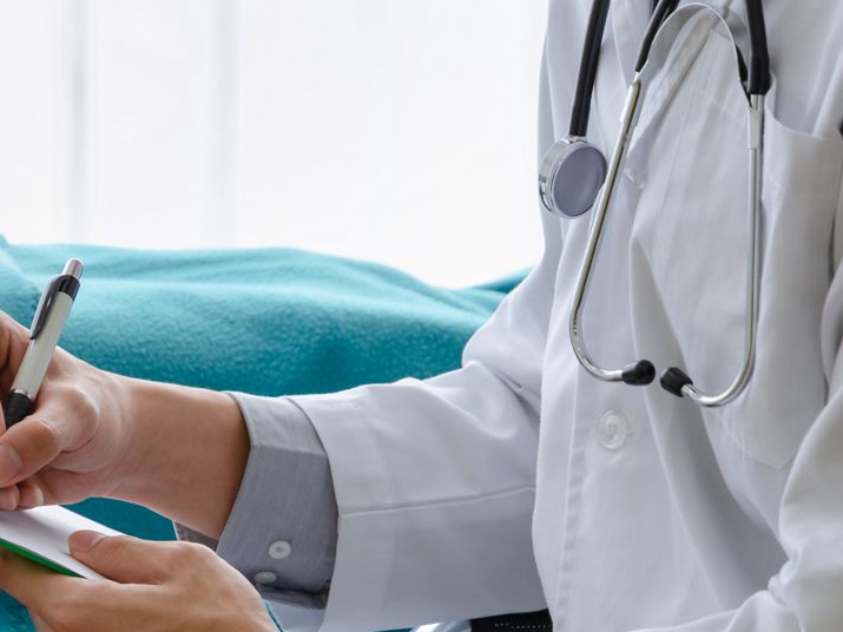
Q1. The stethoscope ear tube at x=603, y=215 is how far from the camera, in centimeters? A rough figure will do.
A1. 126 cm

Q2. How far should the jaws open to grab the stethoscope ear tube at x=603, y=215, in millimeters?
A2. 97 mm

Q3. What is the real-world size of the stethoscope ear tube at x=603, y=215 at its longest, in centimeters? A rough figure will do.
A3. 22 cm

